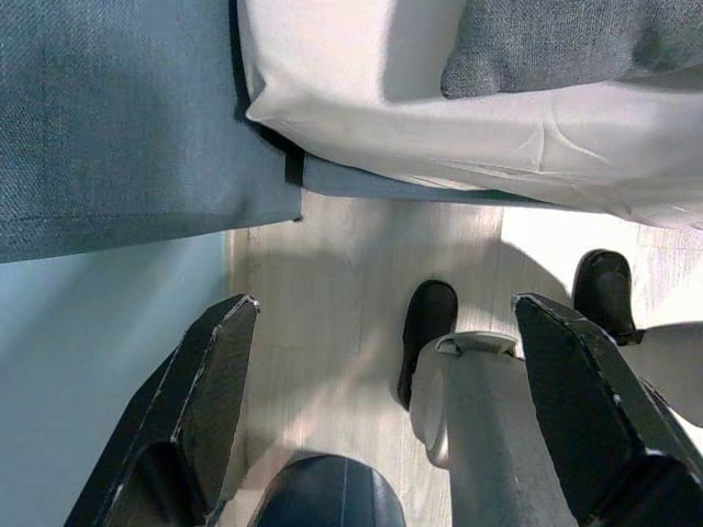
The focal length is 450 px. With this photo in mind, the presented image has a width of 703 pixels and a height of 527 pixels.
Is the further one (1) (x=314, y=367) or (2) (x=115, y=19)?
(1) (x=314, y=367)

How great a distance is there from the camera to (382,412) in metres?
0.684

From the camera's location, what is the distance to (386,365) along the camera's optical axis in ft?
2.227

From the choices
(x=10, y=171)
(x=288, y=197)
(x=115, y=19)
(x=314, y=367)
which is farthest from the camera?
(x=314, y=367)

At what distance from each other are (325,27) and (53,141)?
0.160 m

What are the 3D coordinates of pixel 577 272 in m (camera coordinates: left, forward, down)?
(-0.325, 0.641, 0.023)

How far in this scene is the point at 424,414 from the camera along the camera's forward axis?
0.375m

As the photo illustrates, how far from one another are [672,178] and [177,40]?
279 millimetres

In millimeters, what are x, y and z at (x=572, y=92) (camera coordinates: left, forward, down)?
(-107, 216, -80)

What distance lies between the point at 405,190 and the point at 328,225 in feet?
0.745

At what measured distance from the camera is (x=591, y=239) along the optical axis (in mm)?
637

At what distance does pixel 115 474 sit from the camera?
6.1 cm

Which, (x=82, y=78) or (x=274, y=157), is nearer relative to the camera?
(x=82, y=78)

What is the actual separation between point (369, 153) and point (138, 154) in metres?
0.148

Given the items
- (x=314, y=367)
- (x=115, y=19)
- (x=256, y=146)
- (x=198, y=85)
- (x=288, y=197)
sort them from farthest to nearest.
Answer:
(x=314, y=367), (x=288, y=197), (x=256, y=146), (x=198, y=85), (x=115, y=19)

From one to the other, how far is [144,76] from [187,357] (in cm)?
16.3

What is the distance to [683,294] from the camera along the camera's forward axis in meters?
0.634

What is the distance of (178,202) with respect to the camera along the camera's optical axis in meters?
0.243

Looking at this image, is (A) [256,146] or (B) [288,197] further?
(B) [288,197]

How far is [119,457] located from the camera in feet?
0.208

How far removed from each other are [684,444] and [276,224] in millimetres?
637

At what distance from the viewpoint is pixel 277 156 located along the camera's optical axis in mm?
461

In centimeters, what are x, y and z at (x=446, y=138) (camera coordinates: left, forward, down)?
(-5.2, 24.9, -6.6)
